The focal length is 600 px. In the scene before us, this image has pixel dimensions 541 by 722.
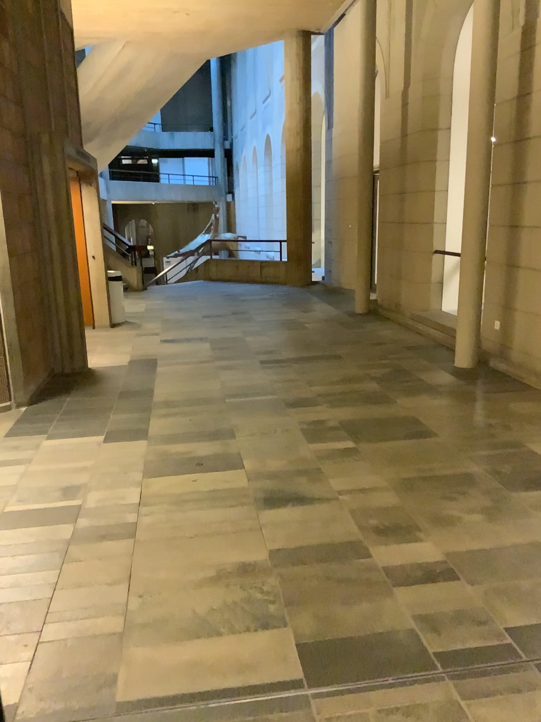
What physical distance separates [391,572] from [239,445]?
1626 millimetres

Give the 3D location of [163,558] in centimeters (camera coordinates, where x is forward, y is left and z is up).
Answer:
(264, 47, -90)

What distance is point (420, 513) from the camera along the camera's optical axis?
9.82ft

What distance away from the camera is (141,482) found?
3412mm

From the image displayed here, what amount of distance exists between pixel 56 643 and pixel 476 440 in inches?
111

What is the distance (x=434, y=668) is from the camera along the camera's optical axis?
6.47 ft

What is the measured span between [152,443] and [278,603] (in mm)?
1914

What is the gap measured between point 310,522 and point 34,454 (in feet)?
6.37

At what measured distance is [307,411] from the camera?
180 inches

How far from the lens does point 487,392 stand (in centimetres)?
491

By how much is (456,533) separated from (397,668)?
0.96m

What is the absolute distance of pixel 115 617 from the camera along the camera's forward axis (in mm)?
2258

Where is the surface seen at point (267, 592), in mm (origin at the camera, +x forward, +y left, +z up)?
(2395, 7, -956)

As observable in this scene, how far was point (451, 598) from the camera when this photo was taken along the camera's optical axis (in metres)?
2.33

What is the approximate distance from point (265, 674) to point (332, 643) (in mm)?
273

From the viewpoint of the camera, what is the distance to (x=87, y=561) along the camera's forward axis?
2.63m

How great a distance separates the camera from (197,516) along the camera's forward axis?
3012 millimetres

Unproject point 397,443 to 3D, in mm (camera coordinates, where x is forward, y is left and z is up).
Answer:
(3922, -839, -588)
